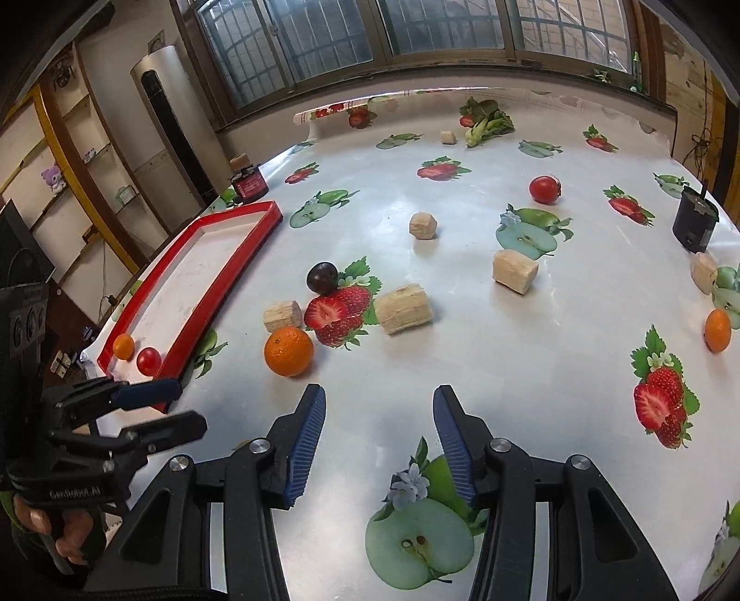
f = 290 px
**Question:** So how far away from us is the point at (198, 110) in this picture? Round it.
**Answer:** 1.26 m.

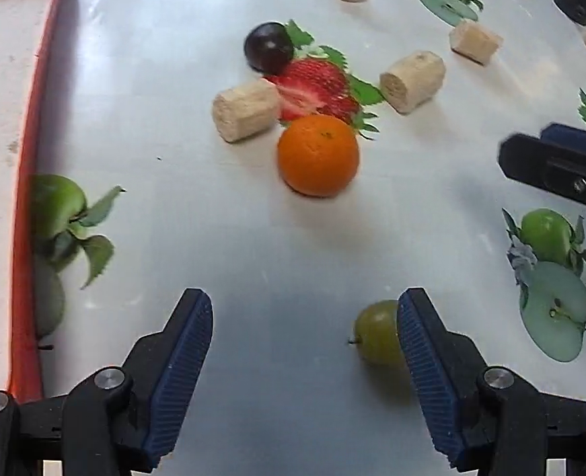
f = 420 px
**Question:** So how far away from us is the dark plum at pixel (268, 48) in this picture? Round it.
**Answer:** 0.20 m.

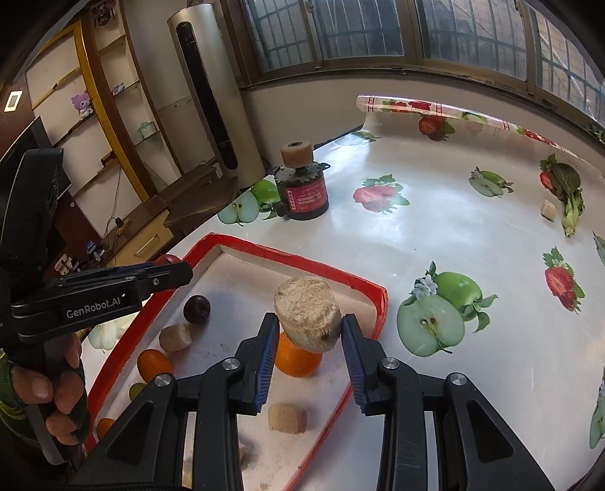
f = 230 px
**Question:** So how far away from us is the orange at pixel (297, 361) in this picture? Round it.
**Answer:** 0.14 m.

